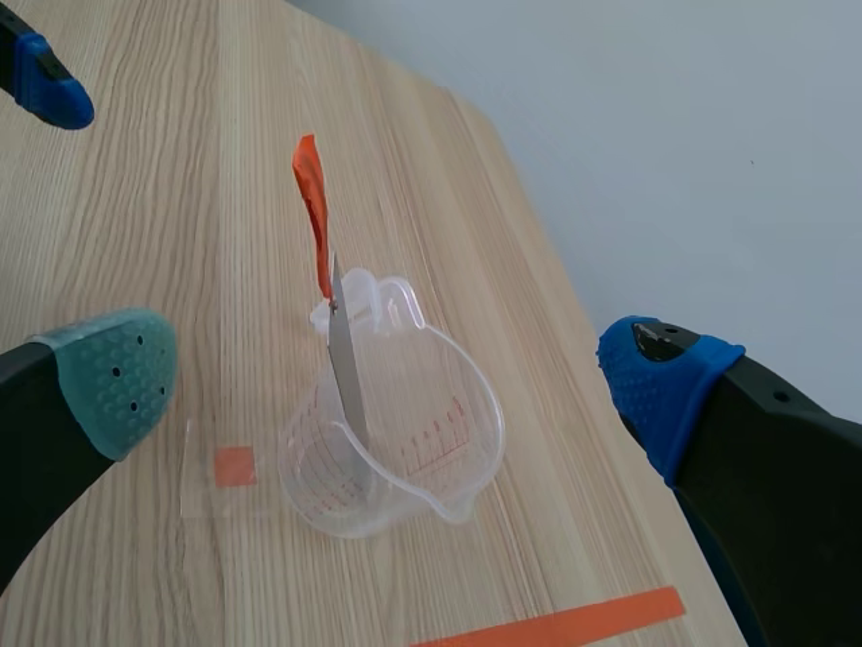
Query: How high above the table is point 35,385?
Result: 17.3 centimeters
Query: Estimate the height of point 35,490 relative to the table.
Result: 16.2 centimeters
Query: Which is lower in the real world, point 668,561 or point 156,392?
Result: Point 668,561
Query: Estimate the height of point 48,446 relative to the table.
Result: 16.6 centimeters
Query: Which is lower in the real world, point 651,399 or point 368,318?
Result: Point 368,318
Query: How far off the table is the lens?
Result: 25.6 centimeters
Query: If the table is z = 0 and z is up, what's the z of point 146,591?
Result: 0.0 centimeters
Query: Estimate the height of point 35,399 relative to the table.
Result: 17.2 centimeters
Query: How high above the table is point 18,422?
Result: 17.1 centimeters
